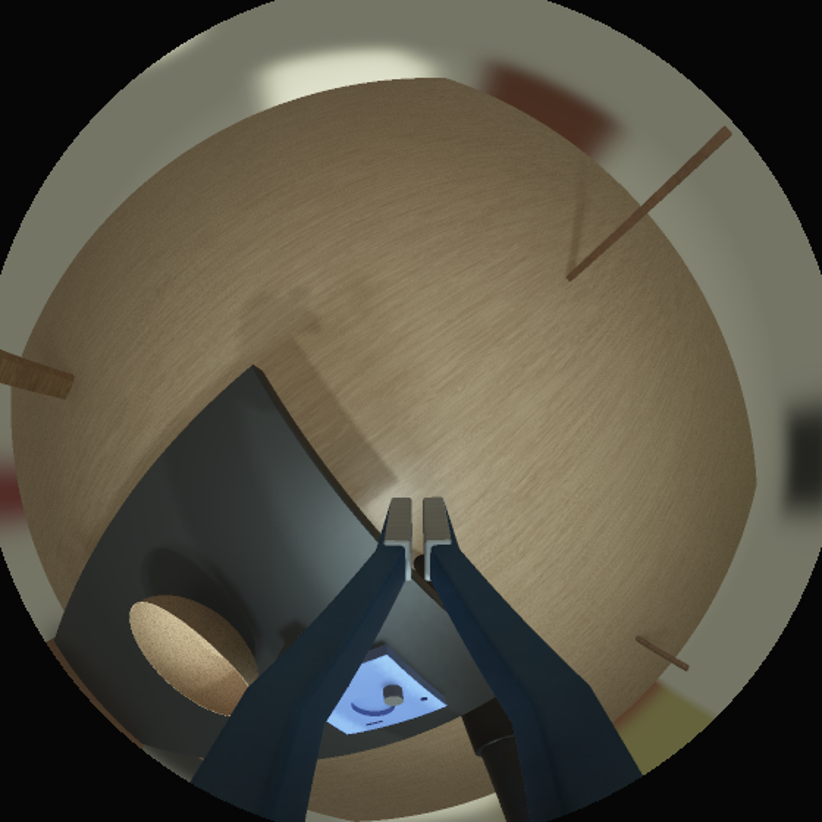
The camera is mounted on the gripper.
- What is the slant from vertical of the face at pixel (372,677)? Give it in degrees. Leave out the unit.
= 90
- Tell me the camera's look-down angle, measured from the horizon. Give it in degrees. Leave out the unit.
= 81
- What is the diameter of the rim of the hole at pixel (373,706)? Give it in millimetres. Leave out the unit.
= 52
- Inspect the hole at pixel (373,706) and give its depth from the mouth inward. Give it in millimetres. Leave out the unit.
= 10
